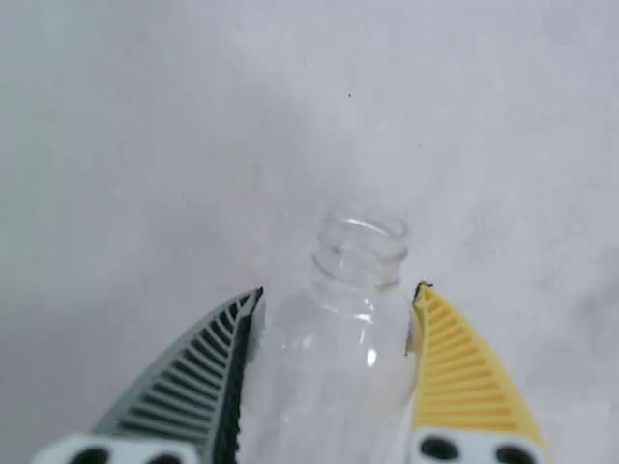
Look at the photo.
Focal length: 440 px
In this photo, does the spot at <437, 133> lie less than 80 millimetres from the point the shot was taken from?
no

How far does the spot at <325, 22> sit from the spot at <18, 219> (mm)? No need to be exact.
129 millimetres

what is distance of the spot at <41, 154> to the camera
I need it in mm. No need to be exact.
156 millimetres

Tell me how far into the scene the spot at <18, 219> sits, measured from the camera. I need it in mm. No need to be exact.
155 millimetres

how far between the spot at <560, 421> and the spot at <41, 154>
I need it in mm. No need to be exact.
204 millimetres

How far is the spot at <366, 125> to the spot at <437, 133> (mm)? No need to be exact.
25 millimetres

